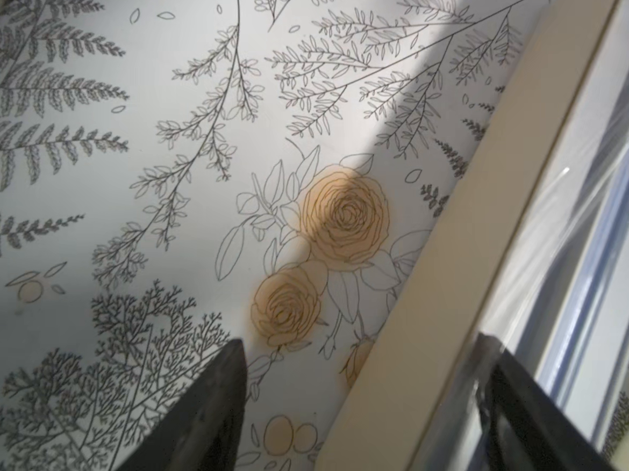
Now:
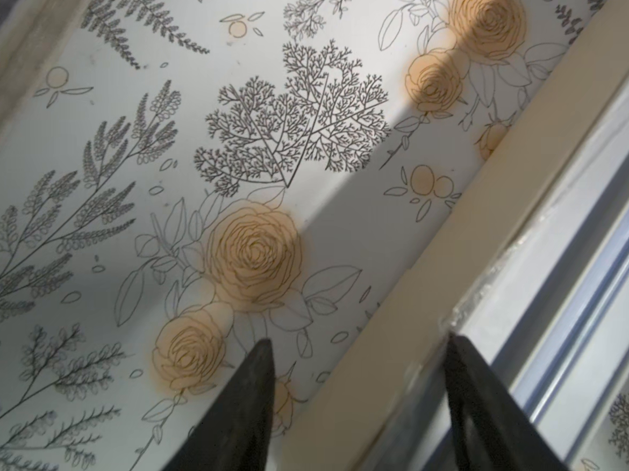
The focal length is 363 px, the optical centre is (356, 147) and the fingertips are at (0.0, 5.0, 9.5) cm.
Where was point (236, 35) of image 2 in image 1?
[28, 300]
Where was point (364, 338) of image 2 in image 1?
out of view
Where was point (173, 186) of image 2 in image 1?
out of view
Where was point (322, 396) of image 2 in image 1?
out of view
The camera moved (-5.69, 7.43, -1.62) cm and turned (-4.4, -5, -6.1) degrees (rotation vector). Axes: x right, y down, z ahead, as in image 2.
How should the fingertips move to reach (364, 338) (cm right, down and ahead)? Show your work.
Same point in image 1: out of view, so can't triangulate
Estimated depth: about 14.6 cm
Right of the camera: about 0.3 cm
Down from the camera: about 7.2 cm
From the fingertips = (right, down, depth) - fingertips = (0.3, 7.2, 14.6) - (0.0, 5.0, 9.5) = (0.3, 2.2, 5.1) cm
Would the fingertips close on that exact spot? no
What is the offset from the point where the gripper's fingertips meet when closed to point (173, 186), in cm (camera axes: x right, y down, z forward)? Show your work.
Same point in image 1: out of view, so can't triangulate
Estimated depth: about 14.9 cm
Right of the camera = (x - centre x) * depth / focal length = (173 - 356) * 14.9 / 363 = -7.5 cm
Down from the camera = (y - centre y) * depth / focal length = (186 - 147) * 14.9 / 363 = 1.6 cm
From the fingertips = (right, down, depth) - fingertips = (-7.5, 1.6, 14.9) - (0.0, 5.0, 9.5) = (-7.5, -3.4, 5.4) cm
Would the fingertips close on that exact spot? no
